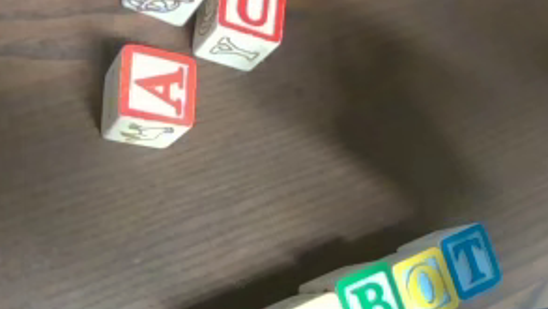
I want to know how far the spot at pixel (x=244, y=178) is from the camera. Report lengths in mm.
~278 mm

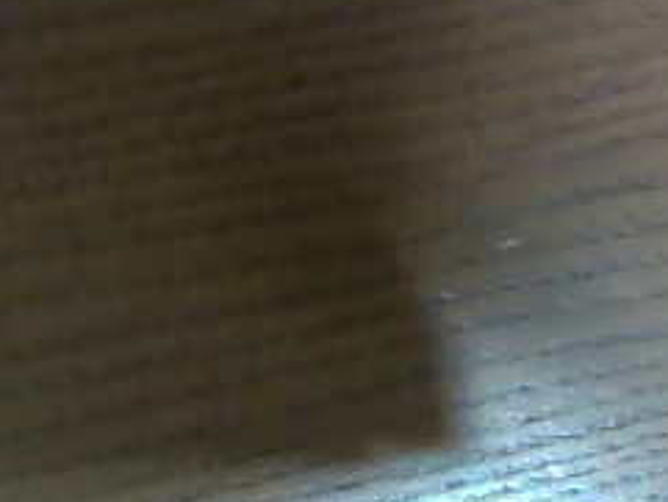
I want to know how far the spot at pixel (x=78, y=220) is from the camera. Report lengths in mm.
~110 mm

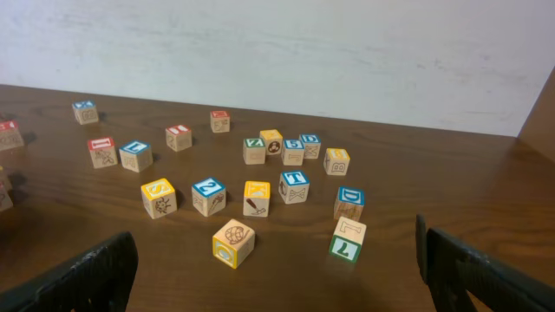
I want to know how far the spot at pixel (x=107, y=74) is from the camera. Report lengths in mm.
~569 mm

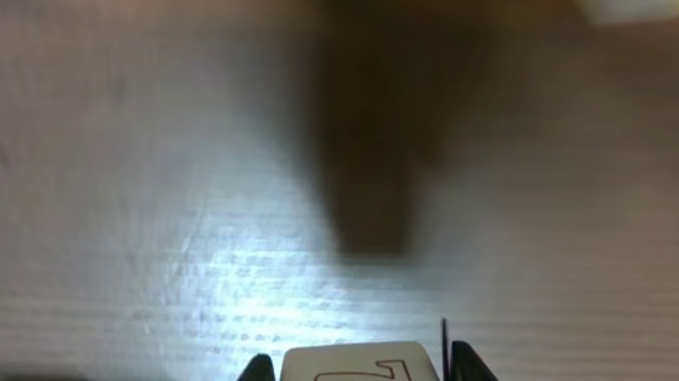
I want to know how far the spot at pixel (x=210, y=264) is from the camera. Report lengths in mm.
~138 mm

